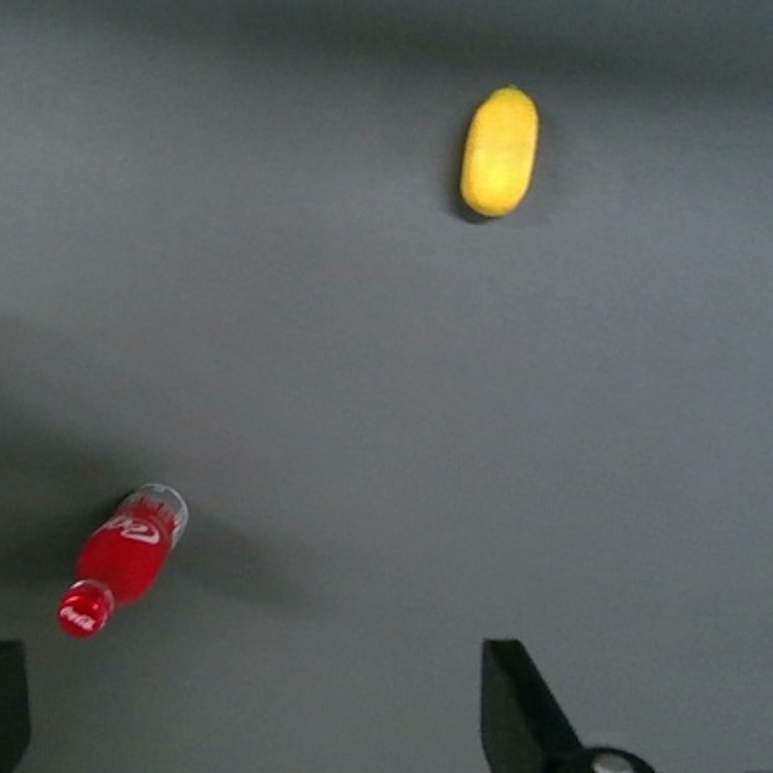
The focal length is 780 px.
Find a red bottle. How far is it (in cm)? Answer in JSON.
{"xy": [121, 559], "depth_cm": 49.9}
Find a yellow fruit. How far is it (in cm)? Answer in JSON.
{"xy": [506, 123], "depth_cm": 52.8}
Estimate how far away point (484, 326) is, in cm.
59.7
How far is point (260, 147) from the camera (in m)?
0.582
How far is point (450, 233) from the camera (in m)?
0.587
